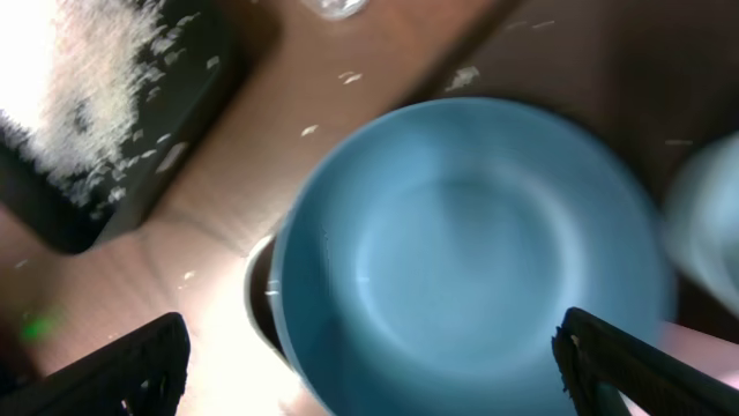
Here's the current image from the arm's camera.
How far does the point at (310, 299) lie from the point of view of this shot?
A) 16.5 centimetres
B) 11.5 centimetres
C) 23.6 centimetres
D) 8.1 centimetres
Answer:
C
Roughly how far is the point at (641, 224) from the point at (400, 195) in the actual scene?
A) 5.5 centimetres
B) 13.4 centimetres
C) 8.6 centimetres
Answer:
B
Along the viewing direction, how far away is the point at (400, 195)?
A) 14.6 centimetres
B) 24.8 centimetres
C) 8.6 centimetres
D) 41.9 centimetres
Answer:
B
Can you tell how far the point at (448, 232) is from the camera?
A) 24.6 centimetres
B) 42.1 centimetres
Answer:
A
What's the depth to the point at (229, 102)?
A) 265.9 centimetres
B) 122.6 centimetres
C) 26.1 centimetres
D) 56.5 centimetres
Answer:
C
